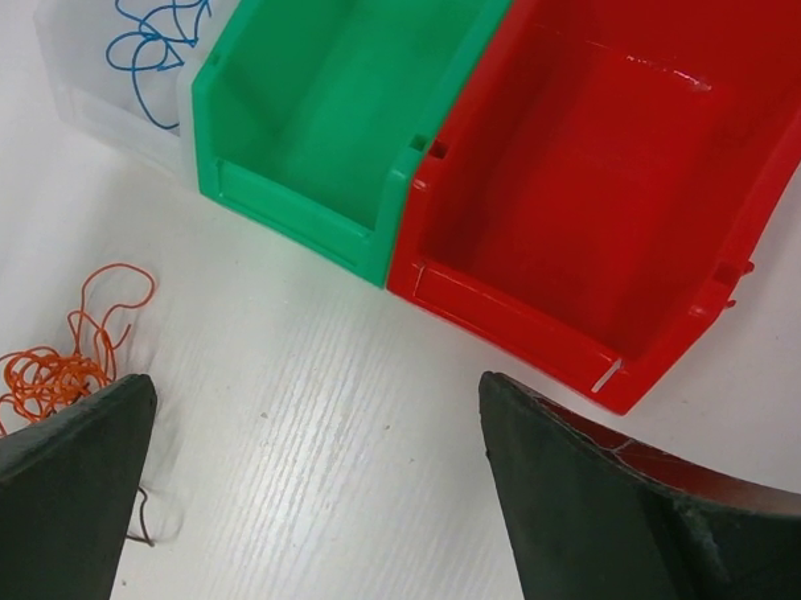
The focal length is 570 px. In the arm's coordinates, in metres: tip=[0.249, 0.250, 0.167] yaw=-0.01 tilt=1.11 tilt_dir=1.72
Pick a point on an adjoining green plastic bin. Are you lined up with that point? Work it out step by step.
Adjoining green plastic bin: pixel (331, 82)
Spot straight below the gripper: (407, 408)
Error right in the picture ≈ -0.039 m
Error up in the picture ≈ 0.192 m
Picture right, in the arm's axes = (cos(yaw), sin(yaw)) = (cos(-0.01), sin(-0.01)) = (1.000, -0.010)
Picture up, in the arm's axes = (-sin(yaw), cos(yaw)) = (0.010, 1.000)
Move = error right * picture right + error up * picture up = -0.039 * (1.000, -0.010) + 0.192 * (0.010, 1.000) = (-0.037, 0.192) m
Target = tip + move = (0.249, 0.250) + (-0.037, 0.192) = (0.212, 0.442) m
Length of the move = sqrt((-0.037)^2 + 0.192^2) = 0.196 m
Lined up (within 0.02 m)? 0.196 >= 0.02, so no
